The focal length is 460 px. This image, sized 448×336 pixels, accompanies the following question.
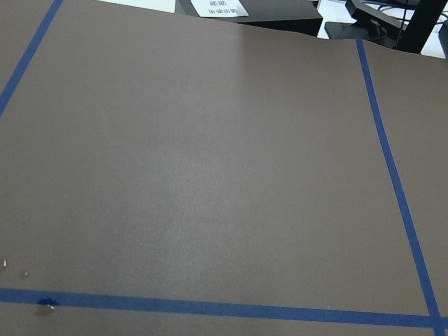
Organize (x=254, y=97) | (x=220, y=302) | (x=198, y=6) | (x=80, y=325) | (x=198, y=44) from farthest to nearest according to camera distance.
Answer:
(x=198, y=6) > (x=198, y=44) > (x=254, y=97) > (x=220, y=302) > (x=80, y=325)

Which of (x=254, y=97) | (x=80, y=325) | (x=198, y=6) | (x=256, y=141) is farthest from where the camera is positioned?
(x=198, y=6)

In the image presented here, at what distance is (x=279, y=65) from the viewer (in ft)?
1.857

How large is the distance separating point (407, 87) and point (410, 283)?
0.941ft

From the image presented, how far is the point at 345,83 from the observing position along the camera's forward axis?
1.850 ft

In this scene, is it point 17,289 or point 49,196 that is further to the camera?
point 49,196

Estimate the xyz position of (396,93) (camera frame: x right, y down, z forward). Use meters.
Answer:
(0.219, -0.095, 0.569)

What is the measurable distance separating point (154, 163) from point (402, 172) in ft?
0.847

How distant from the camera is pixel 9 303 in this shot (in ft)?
1.106

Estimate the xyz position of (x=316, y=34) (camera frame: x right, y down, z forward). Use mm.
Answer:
(152, -220, 741)

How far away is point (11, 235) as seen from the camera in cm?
37.0

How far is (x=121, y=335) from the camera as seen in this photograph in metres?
0.334

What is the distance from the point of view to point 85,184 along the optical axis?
410 millimetres

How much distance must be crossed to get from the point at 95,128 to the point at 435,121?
392 mm

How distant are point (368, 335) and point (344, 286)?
0.137ft

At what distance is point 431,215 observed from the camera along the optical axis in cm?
44.8

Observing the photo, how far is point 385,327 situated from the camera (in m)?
0.366

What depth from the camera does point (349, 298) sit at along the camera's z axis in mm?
378

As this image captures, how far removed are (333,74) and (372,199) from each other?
0.636ft

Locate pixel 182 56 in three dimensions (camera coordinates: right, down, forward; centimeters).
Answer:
(-4.9, -13.2, 54.6)

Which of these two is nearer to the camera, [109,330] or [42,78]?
[109,330]

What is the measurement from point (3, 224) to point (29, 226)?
0.019m
